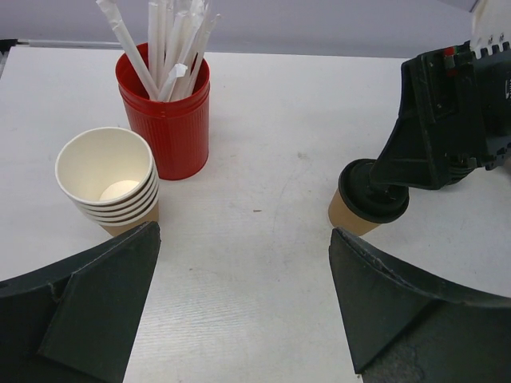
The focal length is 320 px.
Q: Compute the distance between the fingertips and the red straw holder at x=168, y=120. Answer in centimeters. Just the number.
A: 24
